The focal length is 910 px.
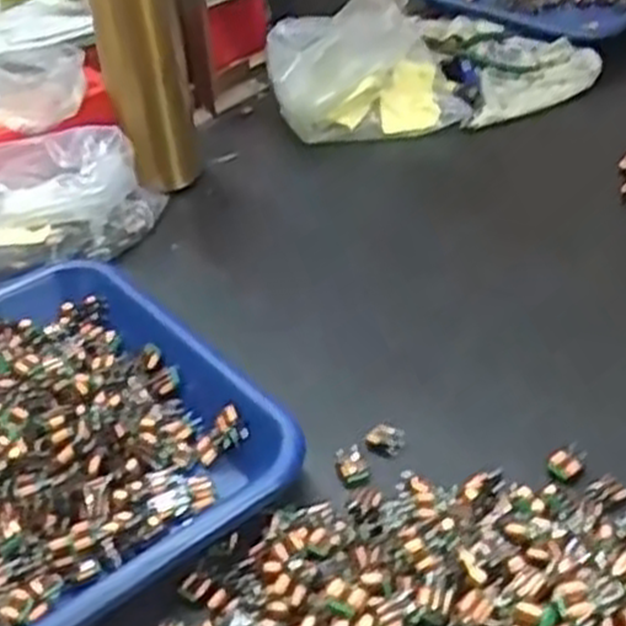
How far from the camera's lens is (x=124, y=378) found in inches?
21.22

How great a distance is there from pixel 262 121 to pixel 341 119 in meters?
0.083

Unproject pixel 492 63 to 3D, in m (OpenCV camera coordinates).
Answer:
(0.168, -0.233, 0.837)

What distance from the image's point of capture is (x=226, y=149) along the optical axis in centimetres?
77.2

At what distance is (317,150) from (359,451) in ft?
1.119

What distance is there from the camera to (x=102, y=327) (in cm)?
58.1

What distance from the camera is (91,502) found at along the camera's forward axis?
46.5cm

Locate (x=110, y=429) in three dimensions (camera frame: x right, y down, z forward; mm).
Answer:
(-109, 62, 492)

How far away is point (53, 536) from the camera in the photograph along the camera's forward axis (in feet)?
1.489

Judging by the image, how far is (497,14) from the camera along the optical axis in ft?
3.043

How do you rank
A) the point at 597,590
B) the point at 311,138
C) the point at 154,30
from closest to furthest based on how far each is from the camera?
the point at 597,590
the point at 154,30
the point at 311,138

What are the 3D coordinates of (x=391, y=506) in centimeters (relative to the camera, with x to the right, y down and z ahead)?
(3.9, 9.6, 46.2)

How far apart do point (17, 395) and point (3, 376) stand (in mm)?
22

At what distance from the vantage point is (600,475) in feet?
1.575

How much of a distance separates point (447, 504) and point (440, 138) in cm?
40.3

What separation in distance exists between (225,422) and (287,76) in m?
0.341

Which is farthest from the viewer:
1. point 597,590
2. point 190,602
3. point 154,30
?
point 154,30

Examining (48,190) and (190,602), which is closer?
(190,602)

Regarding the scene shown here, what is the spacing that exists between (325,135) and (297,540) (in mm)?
432

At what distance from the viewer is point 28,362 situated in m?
0.541

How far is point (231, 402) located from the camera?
508 millimetres

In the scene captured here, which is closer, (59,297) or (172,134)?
(59,297)

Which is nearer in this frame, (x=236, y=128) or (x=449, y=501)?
(x=449, y=501)
